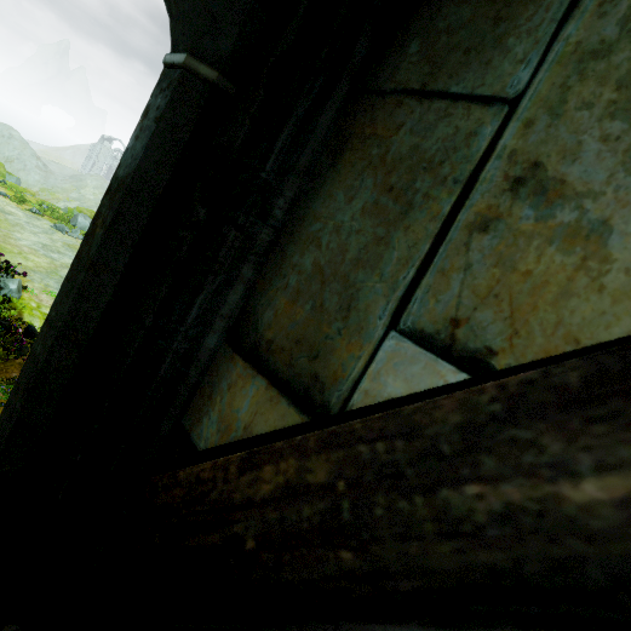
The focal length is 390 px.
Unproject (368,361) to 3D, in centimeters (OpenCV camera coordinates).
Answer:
(9, 8, 69)

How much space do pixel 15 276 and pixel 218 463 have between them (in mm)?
17518

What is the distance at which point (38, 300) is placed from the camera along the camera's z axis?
45.6 feet

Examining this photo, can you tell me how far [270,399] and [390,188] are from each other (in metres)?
0.49

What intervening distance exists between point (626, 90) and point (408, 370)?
506 mm

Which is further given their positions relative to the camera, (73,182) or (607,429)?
(73,182)

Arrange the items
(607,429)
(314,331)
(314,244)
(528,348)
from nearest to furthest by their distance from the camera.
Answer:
(607,429)
(528,348)
(314,331)
(314,244)

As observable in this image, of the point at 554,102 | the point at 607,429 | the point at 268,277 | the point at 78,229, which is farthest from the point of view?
the point at 78,229

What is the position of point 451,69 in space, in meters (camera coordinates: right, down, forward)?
(0.26, -0.47, 0.72)

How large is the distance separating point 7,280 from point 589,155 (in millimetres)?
16046

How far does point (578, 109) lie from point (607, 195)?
0.15 metres

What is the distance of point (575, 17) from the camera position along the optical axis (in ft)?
1.99

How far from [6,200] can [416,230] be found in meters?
30.8

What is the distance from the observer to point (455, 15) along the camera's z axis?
29.3 inches

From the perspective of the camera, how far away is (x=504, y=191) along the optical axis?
24.2 inches

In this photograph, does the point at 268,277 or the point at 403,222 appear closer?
the point at 403,222

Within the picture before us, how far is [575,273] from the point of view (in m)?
0.53

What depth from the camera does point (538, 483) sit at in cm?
52

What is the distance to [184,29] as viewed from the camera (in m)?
0.79

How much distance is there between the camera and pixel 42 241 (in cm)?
1975

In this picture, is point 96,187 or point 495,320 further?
point 96,187

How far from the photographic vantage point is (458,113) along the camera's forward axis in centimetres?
69

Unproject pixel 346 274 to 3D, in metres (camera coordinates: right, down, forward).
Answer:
(0.06, -0.08, 0.77)
